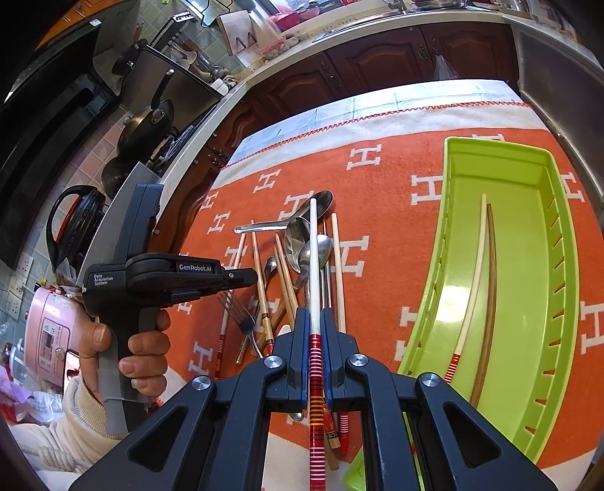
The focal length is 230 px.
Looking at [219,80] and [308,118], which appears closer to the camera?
[308,118]

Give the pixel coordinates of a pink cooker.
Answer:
[48,332]

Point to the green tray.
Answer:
(529, 264)

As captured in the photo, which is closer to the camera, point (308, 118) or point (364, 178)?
point (364, 178)

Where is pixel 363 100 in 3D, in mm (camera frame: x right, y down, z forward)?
(101, -313, 370)

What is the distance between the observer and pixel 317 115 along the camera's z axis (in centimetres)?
42.3

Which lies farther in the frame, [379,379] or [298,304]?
[298,304]

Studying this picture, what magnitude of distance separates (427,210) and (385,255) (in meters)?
0.064

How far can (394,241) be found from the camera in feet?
0.687

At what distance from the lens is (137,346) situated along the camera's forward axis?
0.134 metres

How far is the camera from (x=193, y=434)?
0.044 meters

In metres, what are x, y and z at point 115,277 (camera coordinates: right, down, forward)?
(-0.148, 0.013, 0.127)

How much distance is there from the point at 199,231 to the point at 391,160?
0.369m

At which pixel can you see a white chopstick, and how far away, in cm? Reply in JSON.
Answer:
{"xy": [475, 279], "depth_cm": 15.1}

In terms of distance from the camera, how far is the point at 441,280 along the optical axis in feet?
0.535

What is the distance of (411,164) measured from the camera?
0.240 metres

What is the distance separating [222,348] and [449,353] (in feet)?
0.799

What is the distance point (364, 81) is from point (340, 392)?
3.140 ft

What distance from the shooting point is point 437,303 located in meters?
0.162

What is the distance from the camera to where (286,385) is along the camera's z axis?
72 mm
